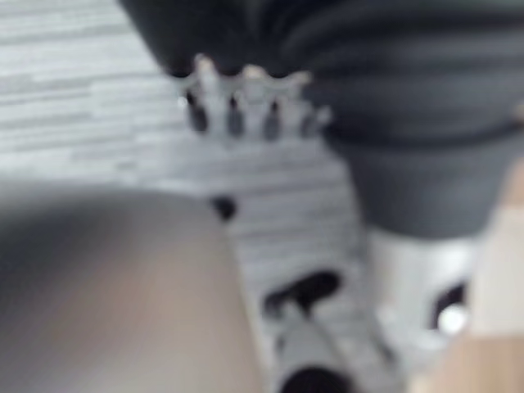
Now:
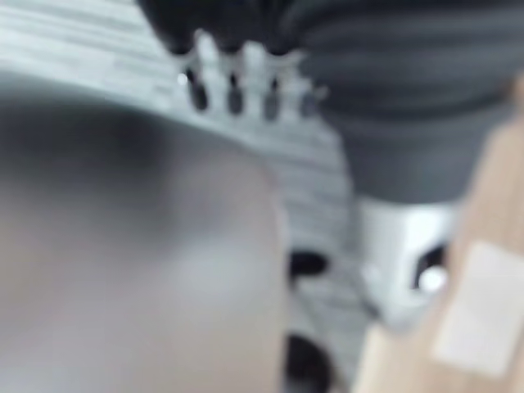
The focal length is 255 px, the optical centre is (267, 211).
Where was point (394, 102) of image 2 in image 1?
moved
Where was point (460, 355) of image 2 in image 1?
[505, 327]
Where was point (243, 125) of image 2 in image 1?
[216, 172]
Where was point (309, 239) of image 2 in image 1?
[314, 260]
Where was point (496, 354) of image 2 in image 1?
out of view
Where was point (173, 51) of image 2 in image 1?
on the gripper
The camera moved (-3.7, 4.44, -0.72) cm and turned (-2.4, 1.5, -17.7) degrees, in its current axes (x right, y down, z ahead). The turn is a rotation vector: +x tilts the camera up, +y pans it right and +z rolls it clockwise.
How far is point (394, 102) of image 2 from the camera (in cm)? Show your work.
Same point in image 1: it moved, so can't triangulate
Estimated depth: about 10.1 cm
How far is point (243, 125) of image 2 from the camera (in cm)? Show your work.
Same point in image 1: (216, 172)
Lens distortion: small
Without the rotation = (216, 172) rotated by (2.4, -1.5, 17.7) degrees = (225, 146)
Parallax in y = 146 - 125 = 21 px
Pixels from centre = 146 - 211 = -65 px
Depth = (focal length * move down - pixels from centre * move ahead) / parallax = (255 * 4.44 - (-65) * (-0.72)) / 21 = (1132.2 - 46.8) / 21 = 1085.4 / 21 = 51.7 cm
